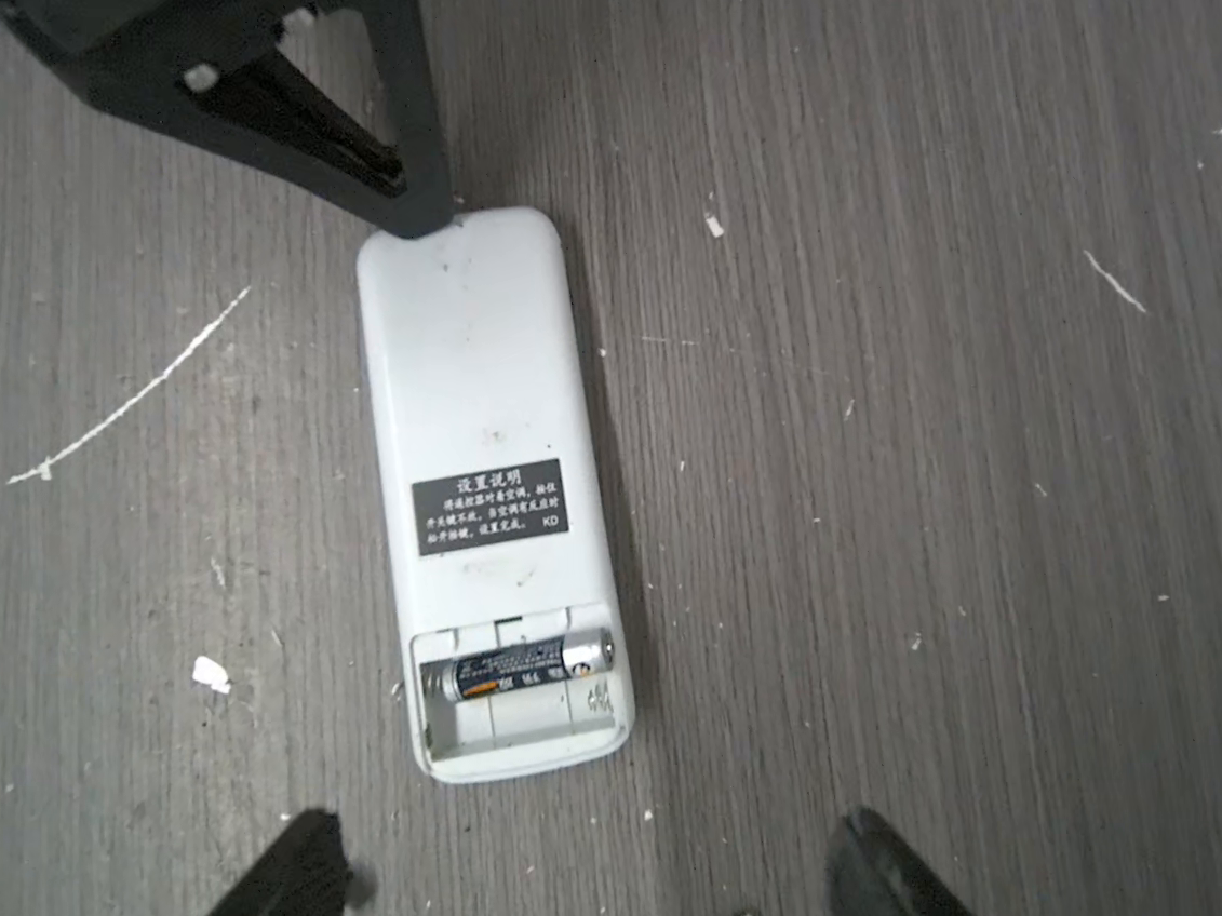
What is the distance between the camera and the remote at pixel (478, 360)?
18.4 centimetres
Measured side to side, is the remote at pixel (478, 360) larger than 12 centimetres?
no
